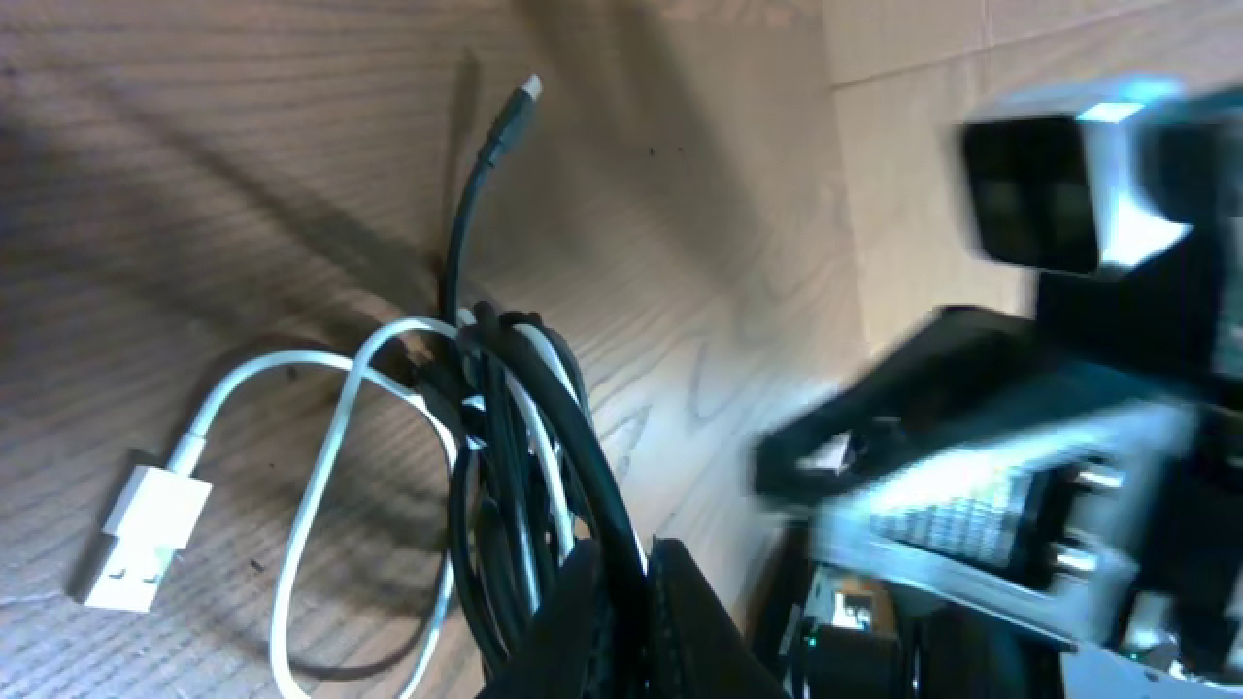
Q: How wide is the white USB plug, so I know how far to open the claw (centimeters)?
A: 1.4
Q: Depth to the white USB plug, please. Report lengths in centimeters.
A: 12.9
